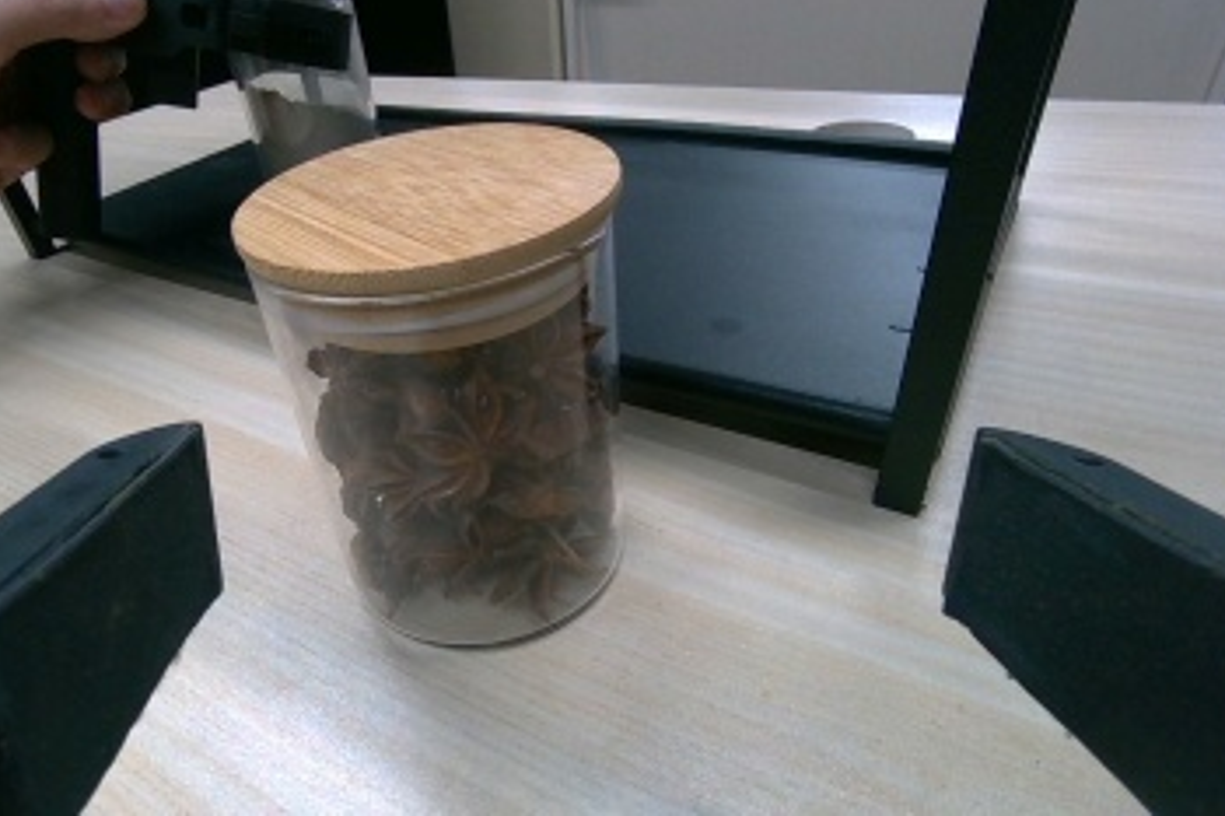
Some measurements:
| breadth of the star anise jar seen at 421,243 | 0.059 metres. |
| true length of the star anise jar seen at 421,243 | 0.104 metres. |
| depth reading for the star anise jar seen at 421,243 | 0.115 metres. |
